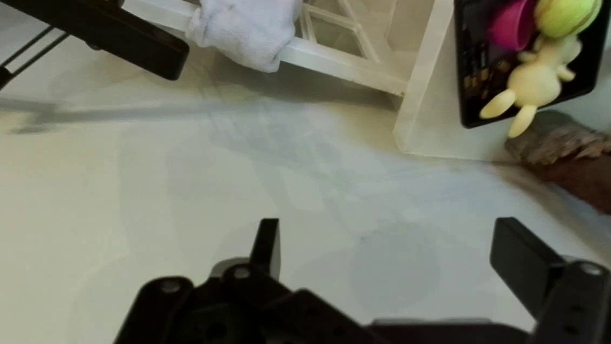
- lens-to-towel near (254, 24) distance: 58.4 centimetres
- the point at (251, 37) observed depth: 58.7 centimetres
